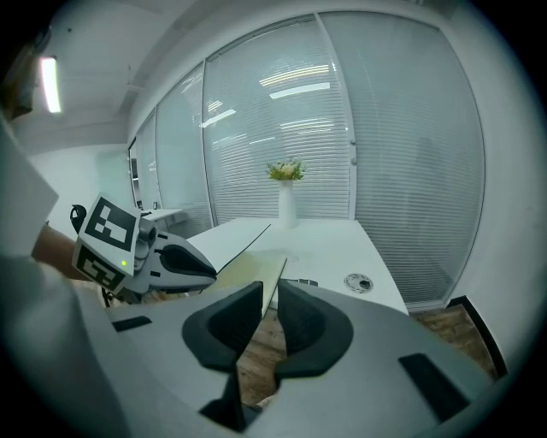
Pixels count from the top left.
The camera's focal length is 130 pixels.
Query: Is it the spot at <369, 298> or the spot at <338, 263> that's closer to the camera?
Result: the spot at <369, 298>
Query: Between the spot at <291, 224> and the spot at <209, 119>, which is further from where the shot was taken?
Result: the spot at <209, 119>
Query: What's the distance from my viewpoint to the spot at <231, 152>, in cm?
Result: 85.2 cm
